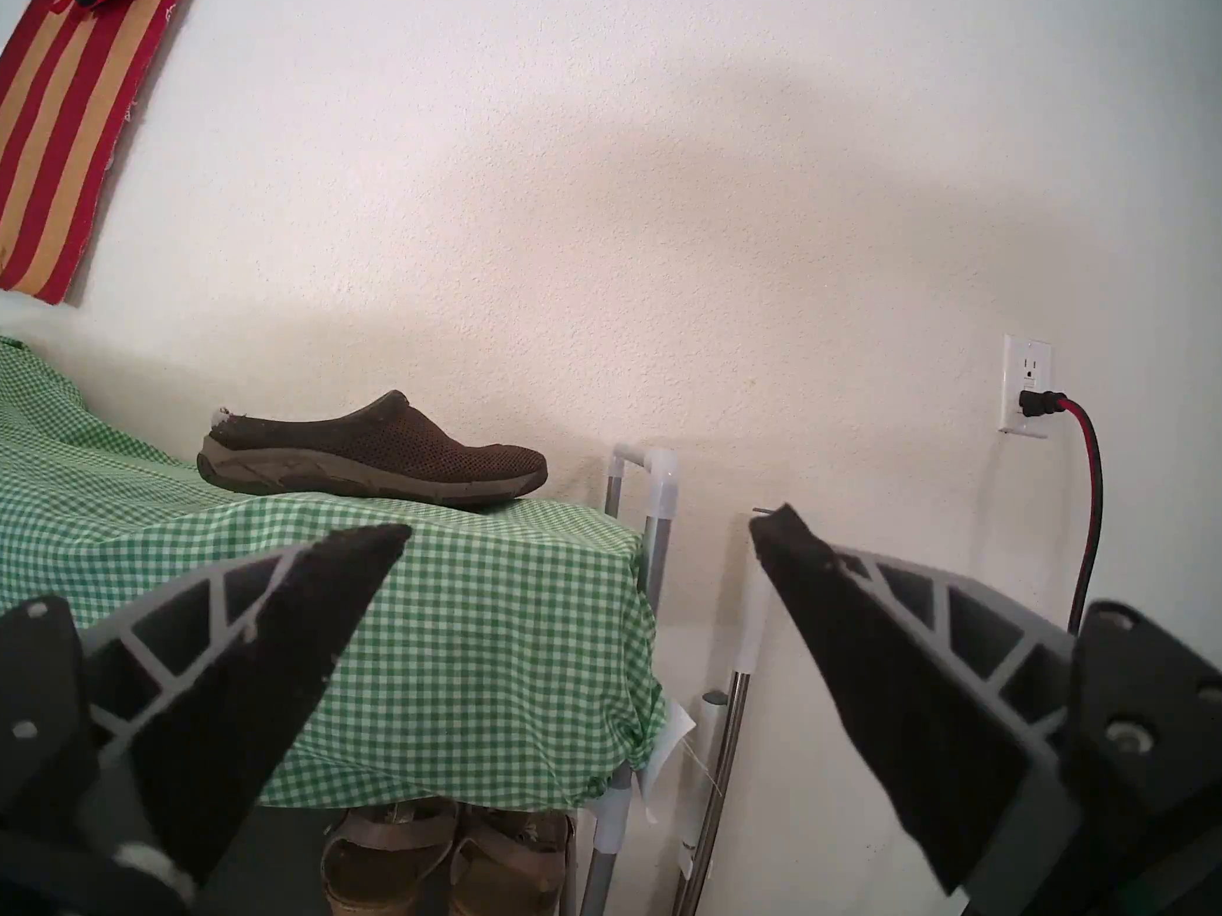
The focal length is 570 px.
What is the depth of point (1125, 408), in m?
0.599
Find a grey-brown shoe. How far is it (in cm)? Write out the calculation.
Location: (383, 449)
Edges: (207, 435), (541, 455)
Apparent span = sqrt((541 - 207)^2 + (455 - 435)^2) = 335 px
True span: about 24.9 cm
Distance from the camera = focal length * true span / apparent span = 570 * 24.9 / 335 = 42.4 cm
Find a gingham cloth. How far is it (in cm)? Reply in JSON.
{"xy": [492, 678], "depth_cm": 24.9}
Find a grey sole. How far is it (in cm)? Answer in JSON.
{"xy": [269, 469], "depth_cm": 36.6}
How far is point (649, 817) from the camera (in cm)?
52.9
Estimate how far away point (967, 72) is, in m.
0.653
